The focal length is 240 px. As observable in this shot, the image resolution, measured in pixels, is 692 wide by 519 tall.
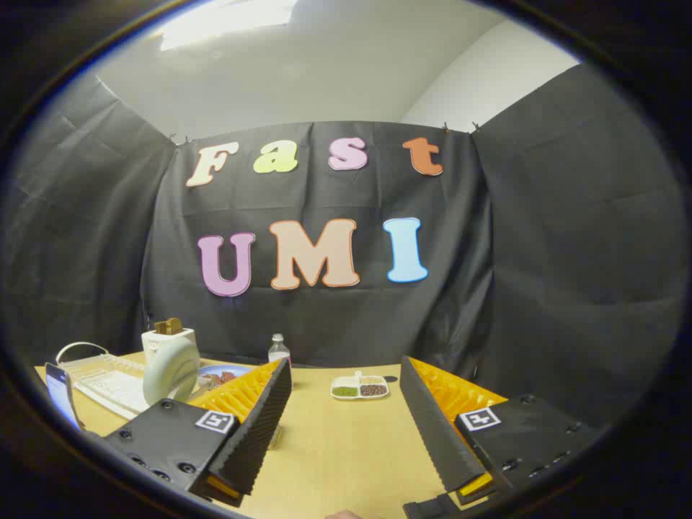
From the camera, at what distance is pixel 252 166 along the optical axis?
3.326ft

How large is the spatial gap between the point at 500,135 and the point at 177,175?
1716mm

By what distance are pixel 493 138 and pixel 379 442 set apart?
1.469 m

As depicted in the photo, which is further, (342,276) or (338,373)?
(342,276)

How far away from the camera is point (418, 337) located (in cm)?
83.2

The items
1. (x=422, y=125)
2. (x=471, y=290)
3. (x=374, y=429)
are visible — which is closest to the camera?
(x=374, y=429)

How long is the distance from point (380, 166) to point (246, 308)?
93.5 cm

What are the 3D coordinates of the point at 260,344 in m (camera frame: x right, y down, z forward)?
(-0.360, 0.405, 0.882)

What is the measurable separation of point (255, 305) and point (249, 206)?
19.53 inches

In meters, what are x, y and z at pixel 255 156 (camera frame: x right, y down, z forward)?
(-0.458, -0.598, 1.028)

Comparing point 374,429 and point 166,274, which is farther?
point 166,274

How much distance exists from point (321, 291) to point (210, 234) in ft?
1.921

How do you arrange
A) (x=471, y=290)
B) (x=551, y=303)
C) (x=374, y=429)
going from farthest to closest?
(x=471, y=290) > (x=551, y=303) > (x=374, y=429)

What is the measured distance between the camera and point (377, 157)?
1.032 m

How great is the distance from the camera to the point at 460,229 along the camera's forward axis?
36.24 inches

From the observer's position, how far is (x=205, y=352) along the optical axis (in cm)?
86.0

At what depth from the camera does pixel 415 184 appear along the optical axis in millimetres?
1007

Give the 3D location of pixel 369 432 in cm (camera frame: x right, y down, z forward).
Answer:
(4.3, 38.4, 33.8)

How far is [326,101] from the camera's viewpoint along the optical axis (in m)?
1.880

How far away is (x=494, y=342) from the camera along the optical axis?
0.796 metres

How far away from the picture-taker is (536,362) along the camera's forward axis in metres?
0.561

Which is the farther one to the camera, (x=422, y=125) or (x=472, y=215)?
(x=422, y=125)

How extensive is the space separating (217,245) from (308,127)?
0.842m
